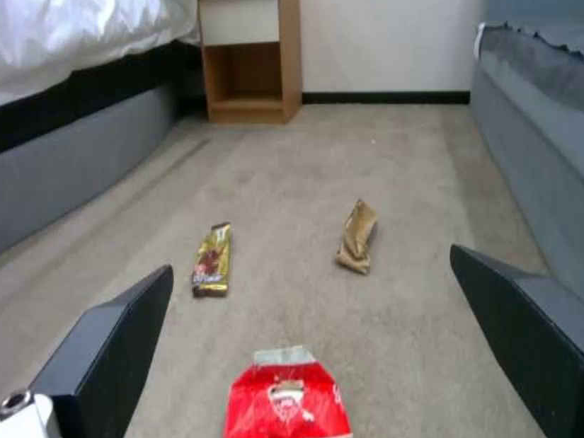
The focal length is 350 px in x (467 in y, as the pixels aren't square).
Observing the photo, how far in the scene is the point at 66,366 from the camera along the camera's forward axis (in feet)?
0.260

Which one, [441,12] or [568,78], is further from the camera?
[441,12]

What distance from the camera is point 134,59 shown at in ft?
4.104

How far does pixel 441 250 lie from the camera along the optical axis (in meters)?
0.769

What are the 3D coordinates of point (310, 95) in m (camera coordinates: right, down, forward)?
(0.096, -0.489, 1.853)

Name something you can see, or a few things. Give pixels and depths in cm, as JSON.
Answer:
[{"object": "red snack packet", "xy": [287, 411], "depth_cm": 44.2}]

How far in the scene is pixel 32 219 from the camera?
0.931 meters

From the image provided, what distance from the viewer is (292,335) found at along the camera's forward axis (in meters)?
0.596

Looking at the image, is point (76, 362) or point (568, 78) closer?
point (76, 362)

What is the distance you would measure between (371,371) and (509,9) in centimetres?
135.1

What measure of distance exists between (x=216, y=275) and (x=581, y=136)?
2.137 ft

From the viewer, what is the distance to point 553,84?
2.116 ft

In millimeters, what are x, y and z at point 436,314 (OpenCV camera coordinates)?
(254, 126, 616)

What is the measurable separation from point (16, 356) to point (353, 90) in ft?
5.200

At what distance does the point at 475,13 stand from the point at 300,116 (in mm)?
838

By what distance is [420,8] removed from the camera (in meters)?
1.598

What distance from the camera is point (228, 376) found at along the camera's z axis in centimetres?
53.5
